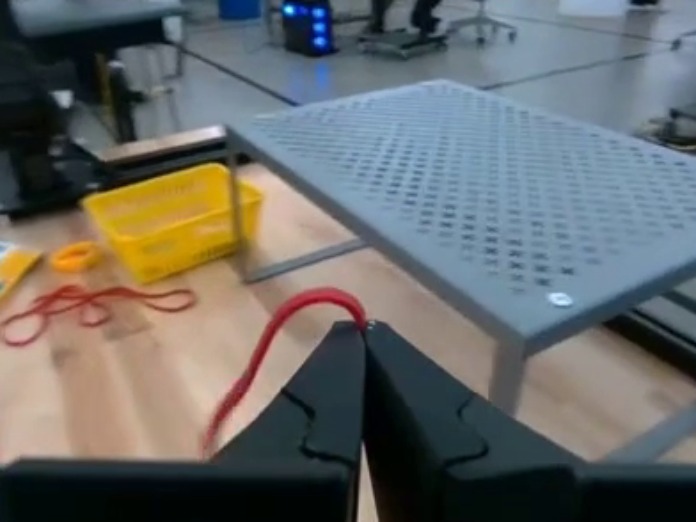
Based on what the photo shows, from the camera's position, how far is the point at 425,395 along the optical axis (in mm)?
75

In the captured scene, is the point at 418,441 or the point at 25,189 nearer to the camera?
the point at 418,441

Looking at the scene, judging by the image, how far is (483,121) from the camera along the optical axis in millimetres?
455

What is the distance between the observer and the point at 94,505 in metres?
0.034

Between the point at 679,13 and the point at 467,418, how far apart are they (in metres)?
6.307

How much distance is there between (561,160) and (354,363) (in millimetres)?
340

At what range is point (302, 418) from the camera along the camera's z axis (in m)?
0.067

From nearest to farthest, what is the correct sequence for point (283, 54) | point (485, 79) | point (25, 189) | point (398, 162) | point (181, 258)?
1. point (398, 162)
2. point (181, 258)
3. point (25, 189)
4. point (485, 79)
5. point (283, 54)

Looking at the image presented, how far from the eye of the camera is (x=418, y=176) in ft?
1.198

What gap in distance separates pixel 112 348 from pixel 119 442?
0.334 feet

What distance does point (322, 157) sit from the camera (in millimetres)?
392

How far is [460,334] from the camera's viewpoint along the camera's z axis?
1.567 feet

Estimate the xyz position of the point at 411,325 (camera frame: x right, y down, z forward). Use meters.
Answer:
(0.051, 0.054, 0.486)

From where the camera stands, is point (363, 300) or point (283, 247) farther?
point (283, 247)

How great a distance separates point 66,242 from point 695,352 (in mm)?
583

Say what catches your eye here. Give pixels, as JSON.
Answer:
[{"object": "red rubber band", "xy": [318, 295]}]

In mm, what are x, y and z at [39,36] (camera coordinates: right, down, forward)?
(-564, -412, 999)

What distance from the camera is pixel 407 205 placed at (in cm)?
33.0
